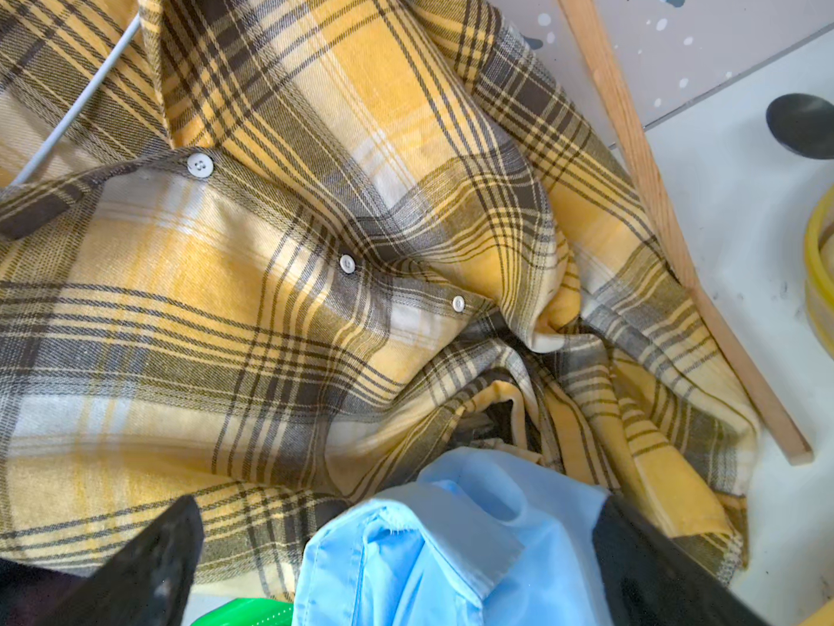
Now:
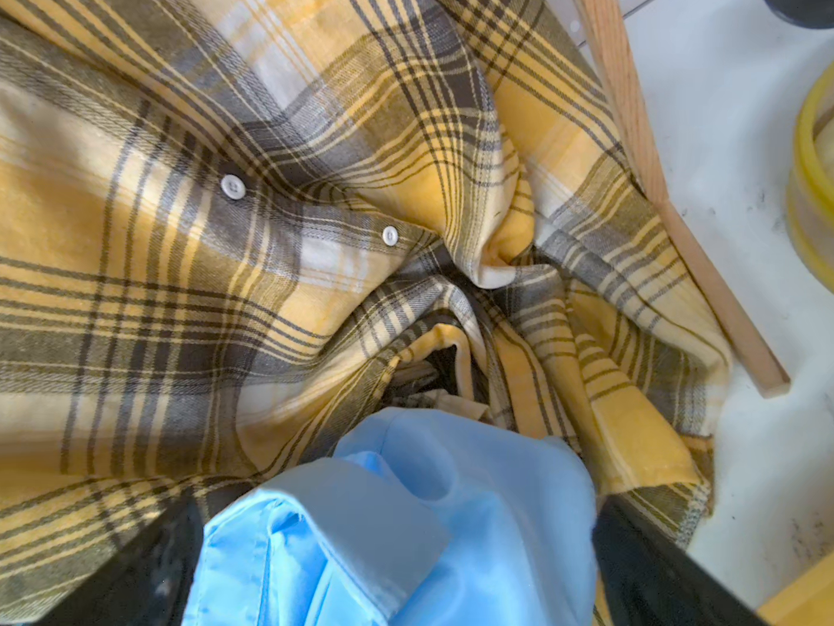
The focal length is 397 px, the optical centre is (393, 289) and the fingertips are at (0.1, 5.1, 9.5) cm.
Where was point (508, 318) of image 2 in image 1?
[556, 379]
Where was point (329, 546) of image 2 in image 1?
[433, 542]
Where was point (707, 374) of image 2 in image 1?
[737, 440]
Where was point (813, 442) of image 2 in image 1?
out of view
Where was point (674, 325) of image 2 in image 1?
[707, 395]
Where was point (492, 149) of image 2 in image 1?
[548, 241]
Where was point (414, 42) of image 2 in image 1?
[490, 164]
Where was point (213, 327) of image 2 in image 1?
[320, 370]
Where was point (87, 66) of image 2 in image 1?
[271, 185]
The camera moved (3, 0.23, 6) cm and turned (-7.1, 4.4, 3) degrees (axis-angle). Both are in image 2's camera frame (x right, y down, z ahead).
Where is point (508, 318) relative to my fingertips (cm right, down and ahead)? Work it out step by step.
In image 1: (556, 379)
Lens distortion: small
Corrected for the turn = (556, 379) rotated by (7.1, -4.4, -3) degrees = (522, 319)
Disparity in x = 522 - 508 = 14 px
Pixels from centre = 522 - 393 = 129 px
Depth = (focal length * move right - pixels from centre * move ahead) / disparity = (397 * 3 - 129 * 6) / 14 = (1191 - 774) / 14 = 417 / 14 = 29.8 cm
Right of the camera ~ 8.6 cm
Down from the camera ~ 2.0 cm
From the fingertips = (right, down, depth) - fingertips = (8.6, 2.0, 29.8) - (0.1, 5.1, 9.5) = (8.5, -3.1, 20.3) cm
Between the fingers? no
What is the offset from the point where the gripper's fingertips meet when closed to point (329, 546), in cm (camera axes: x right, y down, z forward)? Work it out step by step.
In image 1: (433, 542)
Lens distortion: small
Corrected for the turn = (433, 542) rotated by (7.1, -4.4, -3) degrees = (412, 475)
Disparity in x = 412 - 329 = 83 px
Pixels from centre = 412 - 393 = 19 px
Depth = (focal length * move right - pixels from centre * move ahead) / disparity = (397 * 3 - 19 * 6) / 83 = (1191 - 114) / 83 = 1077 / 83 = 13.0 cm
Right of the camera ~ -2.1 cm
Down from the camera ~ 7.9 cm
From the fingertips = (right, down, depth) - fingertips = (-2.1, 7.9, 13.0) - (0.1, 5.1, 9.5) = (-2.2, 2.8, 3.5) cm
Between the fingers? no
